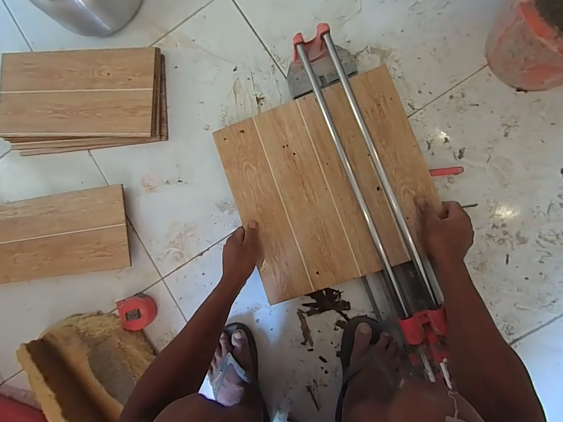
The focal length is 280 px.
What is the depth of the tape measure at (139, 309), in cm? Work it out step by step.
Opposite edges: (120, 319), (157, 305)
True size ≈ 9.1 cm
Apparent size = √((157 − 120)² + (319 − 305)²) = 40 px
Depth = focal length × true size ÷ apparent size = 280 × 9.1 ÷ 40 = 63.7 cm
